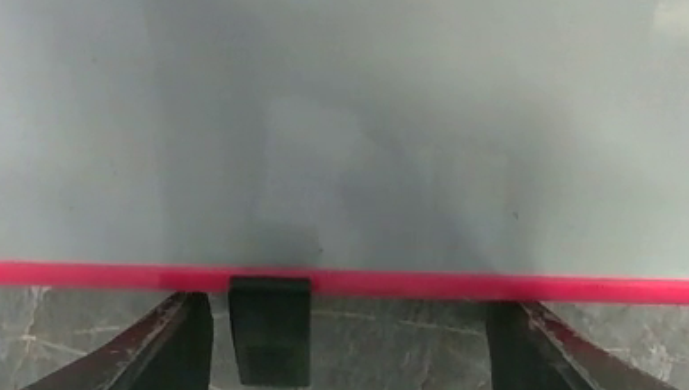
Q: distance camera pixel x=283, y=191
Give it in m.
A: Roughly 0.117 m.
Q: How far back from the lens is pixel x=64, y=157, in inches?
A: About 4.7 in from the camera.
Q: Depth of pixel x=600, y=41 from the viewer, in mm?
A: I'd say 99 mm.
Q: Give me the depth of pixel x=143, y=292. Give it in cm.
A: Somewhere near 16.0 cm.
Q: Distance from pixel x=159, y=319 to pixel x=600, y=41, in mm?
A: My estimate is 78 mm.
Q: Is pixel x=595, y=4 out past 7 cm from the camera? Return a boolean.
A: true
